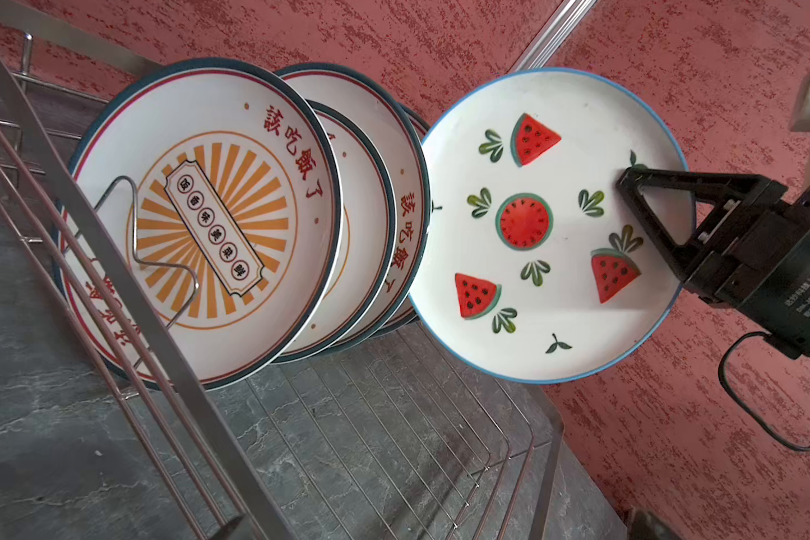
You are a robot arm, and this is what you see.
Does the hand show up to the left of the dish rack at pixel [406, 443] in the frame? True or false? false
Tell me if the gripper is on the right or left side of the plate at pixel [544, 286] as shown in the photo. left
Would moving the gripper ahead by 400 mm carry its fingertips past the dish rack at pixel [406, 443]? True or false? true
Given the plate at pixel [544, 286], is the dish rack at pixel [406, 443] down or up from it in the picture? down
